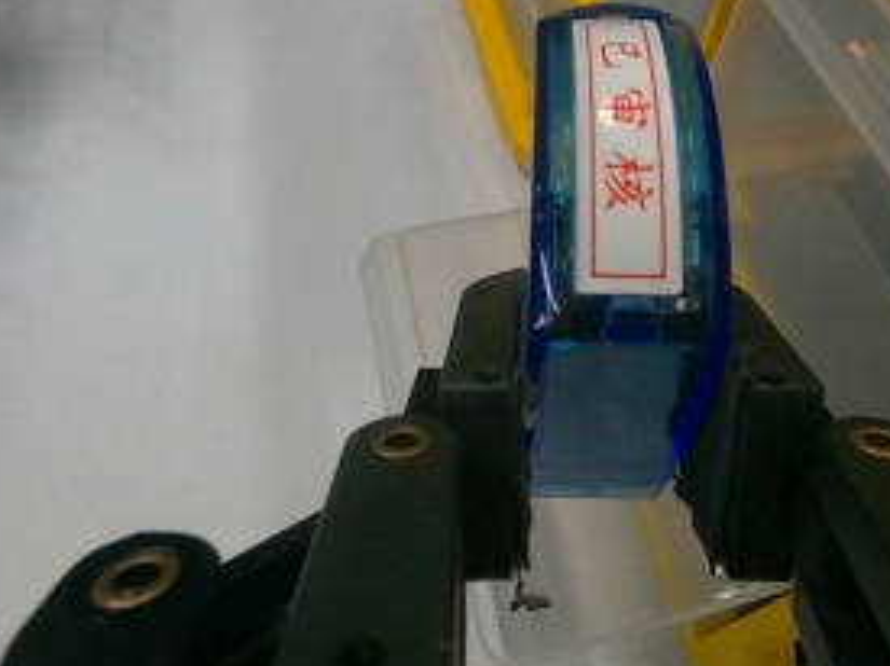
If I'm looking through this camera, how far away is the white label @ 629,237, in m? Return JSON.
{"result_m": 0.08}
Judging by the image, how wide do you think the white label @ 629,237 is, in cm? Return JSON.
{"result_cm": 1}
